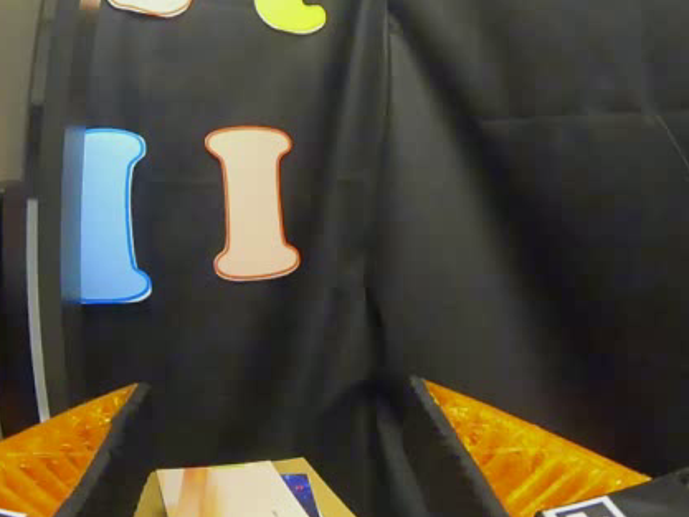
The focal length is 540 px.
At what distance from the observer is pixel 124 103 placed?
0.772 meters

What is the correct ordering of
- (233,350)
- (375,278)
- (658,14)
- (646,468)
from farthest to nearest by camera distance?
1. (375,278)
2. (233,350)
3. (646,468)
4. (658,14)

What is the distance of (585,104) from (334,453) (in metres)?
0.929

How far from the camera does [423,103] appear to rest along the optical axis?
3.303 feet

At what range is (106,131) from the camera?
2.275 feet

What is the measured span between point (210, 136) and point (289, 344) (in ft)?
1.566

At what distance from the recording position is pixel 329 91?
1038mm

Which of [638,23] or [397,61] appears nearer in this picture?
[638,23]

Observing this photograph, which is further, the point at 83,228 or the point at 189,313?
the point at 189,313

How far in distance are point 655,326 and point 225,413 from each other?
2.480 ft

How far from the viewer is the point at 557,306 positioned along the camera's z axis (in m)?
0.802

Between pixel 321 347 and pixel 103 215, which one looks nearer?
pixel 103 215

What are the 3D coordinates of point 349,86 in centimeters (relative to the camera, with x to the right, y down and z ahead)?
(1.7, -41.3, 106.1)

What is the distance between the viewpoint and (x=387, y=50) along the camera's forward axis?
3.522 feet

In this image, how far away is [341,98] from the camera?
105.6 cm

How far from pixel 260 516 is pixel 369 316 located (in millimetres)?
555

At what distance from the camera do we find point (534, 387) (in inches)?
33.00

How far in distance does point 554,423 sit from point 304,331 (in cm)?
51.8

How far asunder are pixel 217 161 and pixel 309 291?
1.128ft

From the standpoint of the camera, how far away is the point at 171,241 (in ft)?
2.739

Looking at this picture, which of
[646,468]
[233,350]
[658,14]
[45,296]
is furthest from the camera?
[233,350]

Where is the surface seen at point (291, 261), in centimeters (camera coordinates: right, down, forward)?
(-9.8, 0.8, 98.2)

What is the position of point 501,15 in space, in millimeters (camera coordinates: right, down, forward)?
(303, -479, 823)
